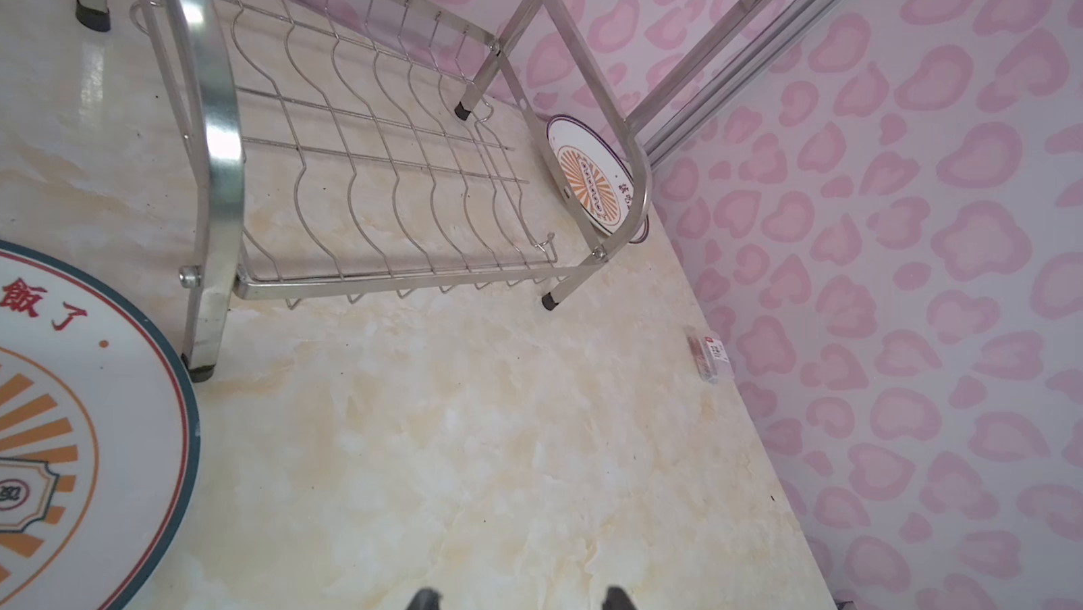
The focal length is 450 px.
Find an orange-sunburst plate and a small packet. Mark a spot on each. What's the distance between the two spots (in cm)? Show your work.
Orange-sunburst plate: at (42, 424), depth ≈ 19.3 cm
Small packet: at (708, 350), depth ≈ 62.3 cm
Gap across the image ≈ 46.6 cm
Depth gap = 62.3 − 19.3 = 43.0 cm
Distance = √(gap across the image² + depth gap²) = √(46.6² + 43.0²) = 63.4 cm
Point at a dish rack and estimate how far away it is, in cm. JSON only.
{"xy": [389, 193], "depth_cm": 38.7}
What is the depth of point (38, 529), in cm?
18.1
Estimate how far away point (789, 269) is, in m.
0.69
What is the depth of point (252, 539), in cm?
22.7
